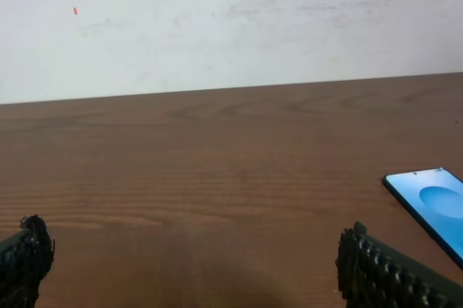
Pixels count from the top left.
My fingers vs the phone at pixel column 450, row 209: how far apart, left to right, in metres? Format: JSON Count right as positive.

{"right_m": 0.255}

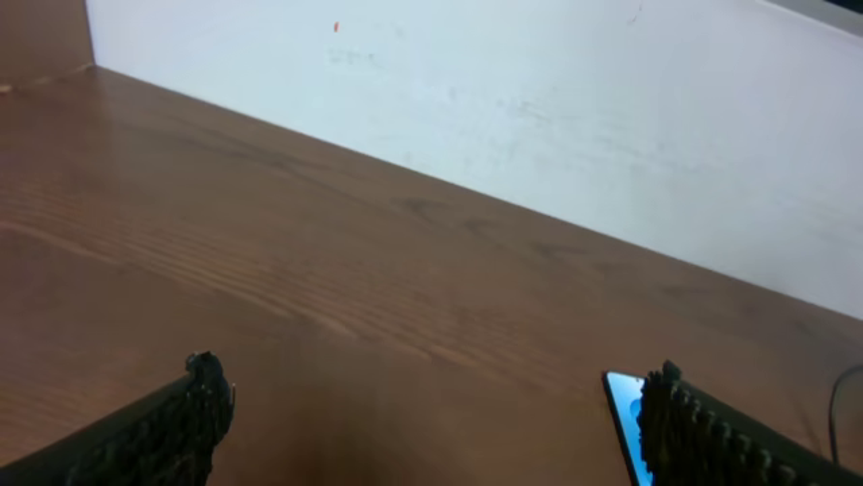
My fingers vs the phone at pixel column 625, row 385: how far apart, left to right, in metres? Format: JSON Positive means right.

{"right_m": 0.195}

